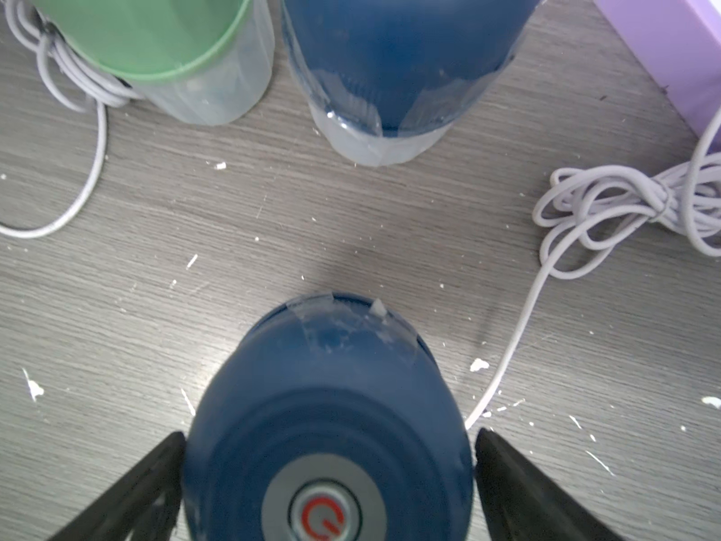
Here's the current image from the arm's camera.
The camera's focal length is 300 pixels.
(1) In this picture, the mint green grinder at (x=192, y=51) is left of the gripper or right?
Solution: left
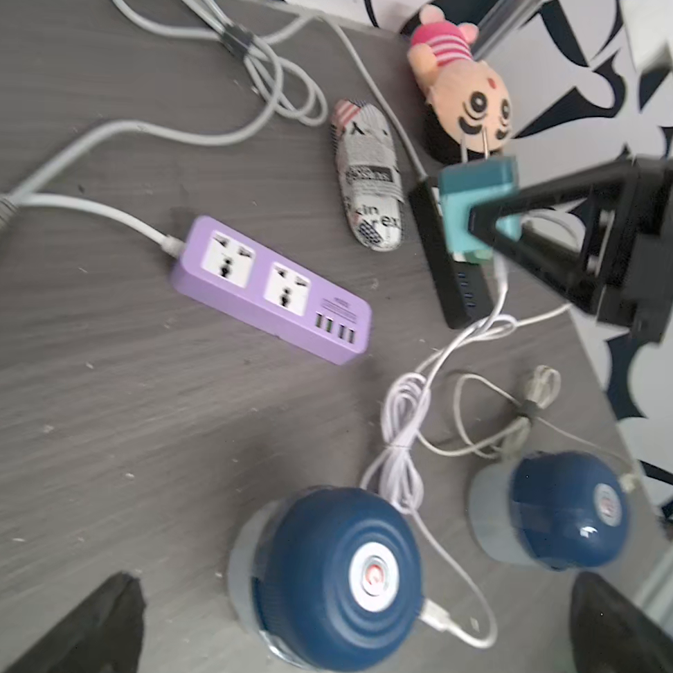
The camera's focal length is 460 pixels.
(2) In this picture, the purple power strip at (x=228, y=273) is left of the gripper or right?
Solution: left
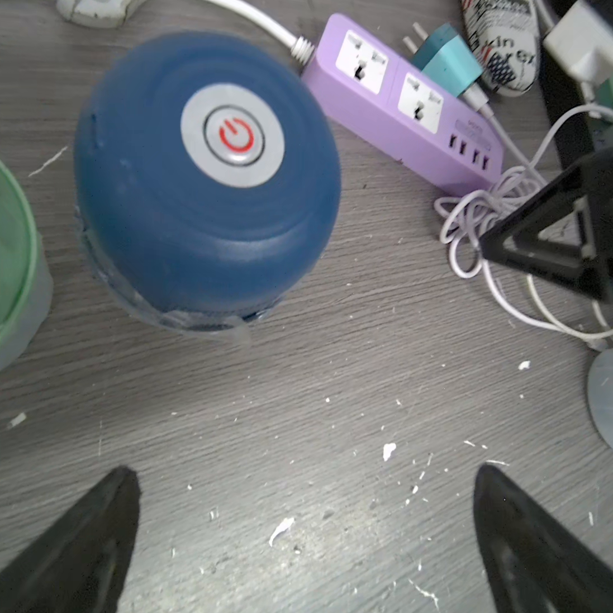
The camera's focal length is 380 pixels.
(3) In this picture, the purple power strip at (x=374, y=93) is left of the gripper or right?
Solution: right
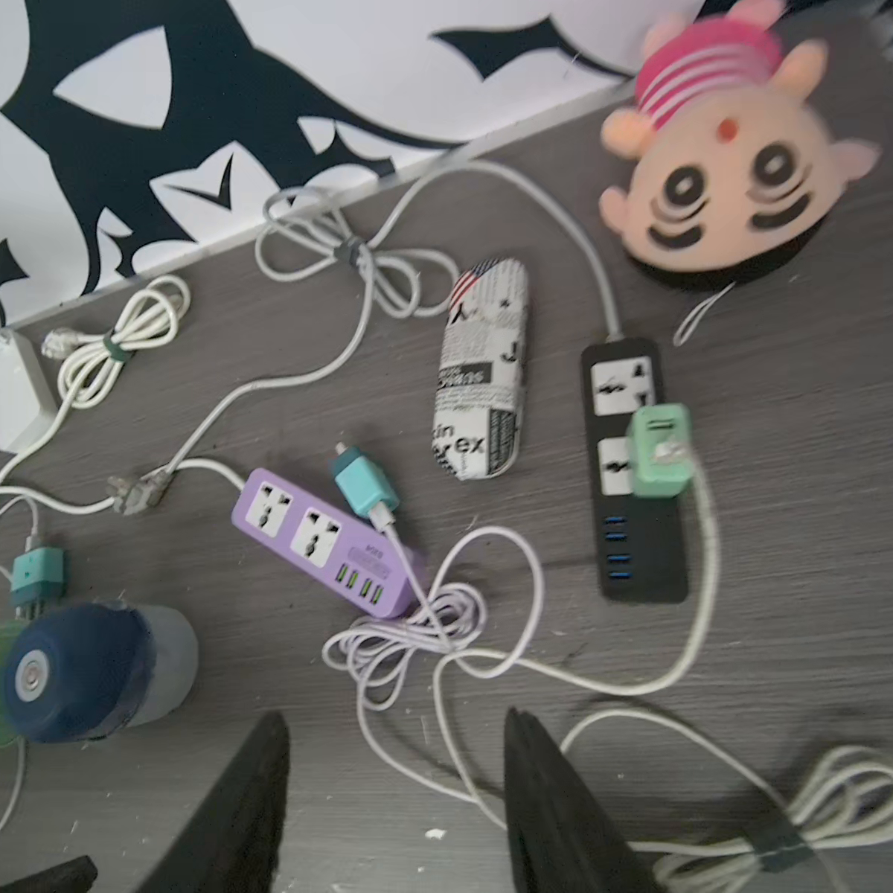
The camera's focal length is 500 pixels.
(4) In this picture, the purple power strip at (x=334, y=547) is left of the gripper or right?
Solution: left
